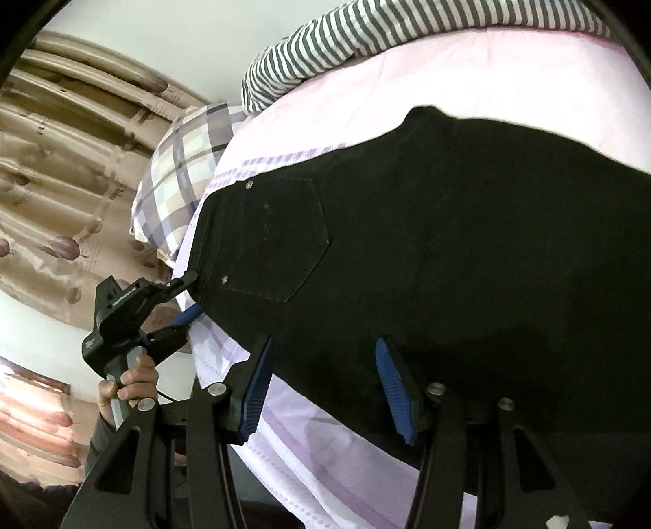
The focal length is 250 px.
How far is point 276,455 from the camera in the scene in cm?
16.9

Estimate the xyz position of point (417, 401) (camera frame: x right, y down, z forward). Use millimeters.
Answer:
(31, 42, 72)

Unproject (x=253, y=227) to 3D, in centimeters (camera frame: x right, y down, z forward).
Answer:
(-7.2, -4.9, 24.5)

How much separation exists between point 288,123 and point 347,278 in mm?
323

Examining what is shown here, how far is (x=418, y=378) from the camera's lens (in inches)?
3.38

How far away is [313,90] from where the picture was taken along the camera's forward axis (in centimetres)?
34.7

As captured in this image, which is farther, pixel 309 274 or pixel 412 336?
pixel 309 274

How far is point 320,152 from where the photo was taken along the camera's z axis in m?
0.264

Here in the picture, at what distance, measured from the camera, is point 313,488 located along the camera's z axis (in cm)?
13.4

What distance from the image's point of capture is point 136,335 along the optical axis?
241 mm

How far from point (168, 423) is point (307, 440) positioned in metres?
0.132

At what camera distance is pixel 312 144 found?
0.284m

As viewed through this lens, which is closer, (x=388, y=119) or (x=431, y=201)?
(x=431, y=201)

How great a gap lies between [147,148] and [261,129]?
2.250 feet

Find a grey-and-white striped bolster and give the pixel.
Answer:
[366,36]

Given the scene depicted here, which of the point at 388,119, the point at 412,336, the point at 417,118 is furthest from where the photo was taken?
the point at 388,119

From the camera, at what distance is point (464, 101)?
0.522ft

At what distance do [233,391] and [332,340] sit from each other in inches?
3.62

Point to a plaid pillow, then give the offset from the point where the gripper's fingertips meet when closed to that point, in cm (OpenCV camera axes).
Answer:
(183, 171), offset (-38.0, -31.7, 42.8)
